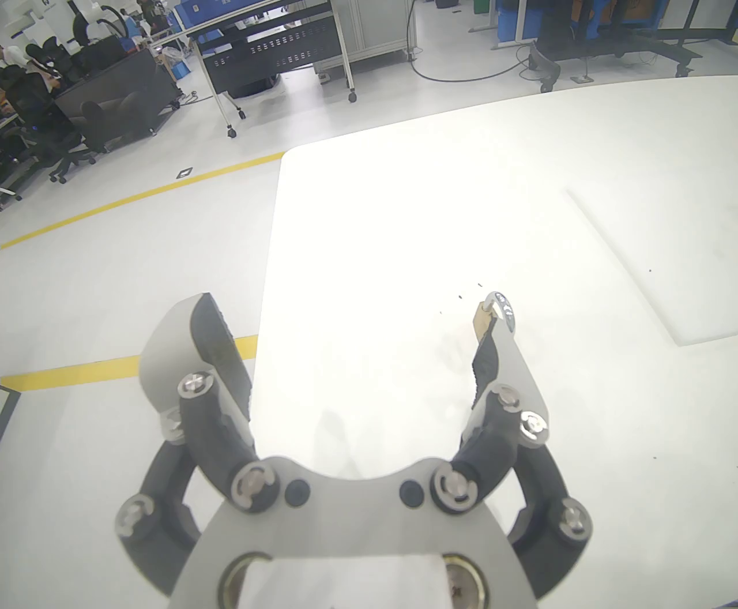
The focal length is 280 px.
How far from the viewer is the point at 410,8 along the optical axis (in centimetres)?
217.4

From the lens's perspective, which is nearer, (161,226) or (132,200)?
(161,226)

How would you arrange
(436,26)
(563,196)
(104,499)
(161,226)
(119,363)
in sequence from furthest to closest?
(436,26) > (161,226) > (119,363) > (104,499) > (563,196)

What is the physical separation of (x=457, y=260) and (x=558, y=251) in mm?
95

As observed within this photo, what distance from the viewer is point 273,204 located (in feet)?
5.115

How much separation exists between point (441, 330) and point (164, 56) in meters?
5.089

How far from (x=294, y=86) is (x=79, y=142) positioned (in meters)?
2.430

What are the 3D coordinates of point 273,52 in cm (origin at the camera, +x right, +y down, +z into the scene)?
(-65.2, -191.1, 199.2)

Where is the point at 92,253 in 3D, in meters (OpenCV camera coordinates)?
(-1.718, -0.325, 1.685)

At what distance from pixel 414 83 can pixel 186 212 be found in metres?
1.983

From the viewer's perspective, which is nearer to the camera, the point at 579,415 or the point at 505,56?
the point at 579,415

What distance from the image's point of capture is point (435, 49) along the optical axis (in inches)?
98.55

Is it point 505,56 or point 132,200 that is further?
point 505,56

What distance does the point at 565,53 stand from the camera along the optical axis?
1.727 m

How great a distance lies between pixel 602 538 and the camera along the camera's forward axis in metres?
0.151

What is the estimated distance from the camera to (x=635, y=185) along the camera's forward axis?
28.2 cm

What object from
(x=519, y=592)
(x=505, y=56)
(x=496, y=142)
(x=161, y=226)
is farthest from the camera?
(x=505, y=56)

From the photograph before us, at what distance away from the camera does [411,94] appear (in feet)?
6.677

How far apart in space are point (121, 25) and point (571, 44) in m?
4.420

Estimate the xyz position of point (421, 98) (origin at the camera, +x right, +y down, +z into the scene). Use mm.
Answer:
(462, -1515, 1977)

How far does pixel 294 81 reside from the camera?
8.875 ft

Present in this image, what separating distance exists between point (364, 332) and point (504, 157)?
0.293 metres

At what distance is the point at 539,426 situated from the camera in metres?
0.078
